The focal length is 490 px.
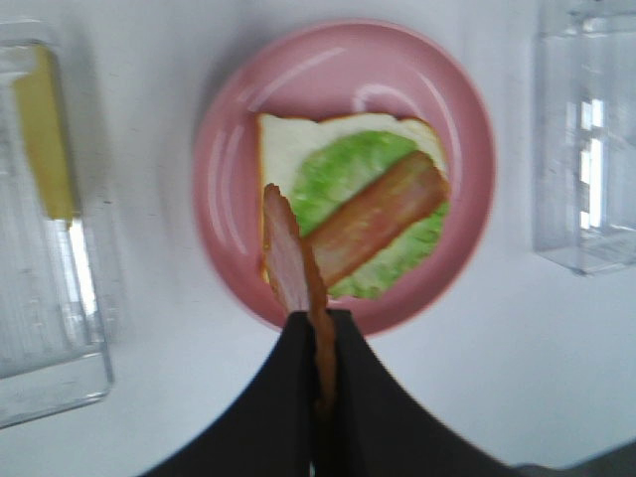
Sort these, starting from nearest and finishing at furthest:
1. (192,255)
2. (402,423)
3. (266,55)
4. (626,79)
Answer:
(402,423) → (266,55) → (192,255) → (626,79)

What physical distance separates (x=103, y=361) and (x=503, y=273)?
0.987ft

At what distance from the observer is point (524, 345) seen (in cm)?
41.9

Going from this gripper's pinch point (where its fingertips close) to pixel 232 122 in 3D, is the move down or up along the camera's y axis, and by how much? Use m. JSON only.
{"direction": "up", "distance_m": 0.089}

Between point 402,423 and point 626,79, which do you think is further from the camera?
point 626,79

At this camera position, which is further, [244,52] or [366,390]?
[244,52]

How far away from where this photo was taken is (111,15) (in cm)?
28.2

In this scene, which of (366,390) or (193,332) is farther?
(193,332)

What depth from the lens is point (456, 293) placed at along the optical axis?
1.270 ft

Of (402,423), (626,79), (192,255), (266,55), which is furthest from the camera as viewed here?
(626,79)

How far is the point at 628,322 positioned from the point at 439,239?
0.238m

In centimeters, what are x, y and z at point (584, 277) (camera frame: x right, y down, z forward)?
(23.3, 5.3, 42.9)

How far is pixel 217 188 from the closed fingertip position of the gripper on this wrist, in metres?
0.199

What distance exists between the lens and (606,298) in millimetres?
442

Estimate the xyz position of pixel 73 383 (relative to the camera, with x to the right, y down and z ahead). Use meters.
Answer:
(-0.136, 0.093, 0.277)

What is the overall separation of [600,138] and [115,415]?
419 millimetres

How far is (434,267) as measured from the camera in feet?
1.158

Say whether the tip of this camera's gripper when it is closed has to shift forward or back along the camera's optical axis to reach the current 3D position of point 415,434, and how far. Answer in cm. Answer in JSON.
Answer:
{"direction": "back", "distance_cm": 5.2}

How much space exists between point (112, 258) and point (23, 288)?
0.050 metres

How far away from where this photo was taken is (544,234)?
40.5 cm

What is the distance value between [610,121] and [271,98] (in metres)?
0.287

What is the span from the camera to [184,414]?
32.9cm

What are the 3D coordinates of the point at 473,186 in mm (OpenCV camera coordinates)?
(113, -22, 352)

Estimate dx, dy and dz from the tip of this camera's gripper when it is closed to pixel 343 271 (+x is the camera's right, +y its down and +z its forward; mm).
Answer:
(18, 4, 197)

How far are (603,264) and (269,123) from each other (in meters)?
0.269

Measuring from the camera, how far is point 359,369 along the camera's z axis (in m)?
0.089

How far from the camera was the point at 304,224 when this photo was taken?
30.5 centimetres
